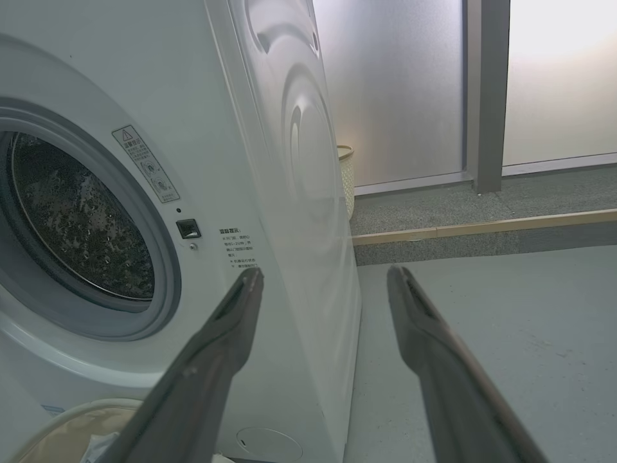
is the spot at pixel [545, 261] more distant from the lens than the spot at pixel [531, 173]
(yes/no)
No.
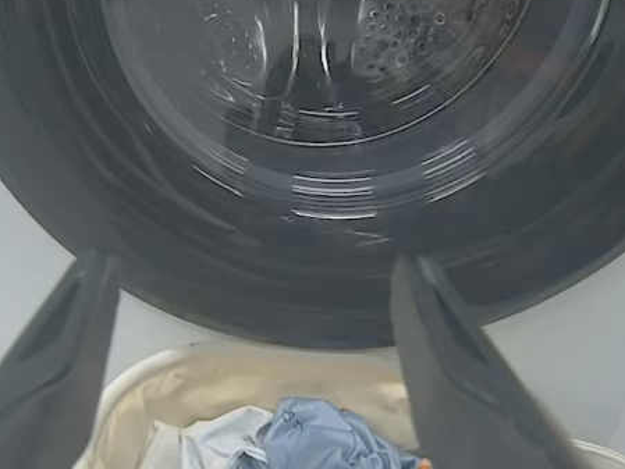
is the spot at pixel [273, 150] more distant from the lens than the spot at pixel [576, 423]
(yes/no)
No.
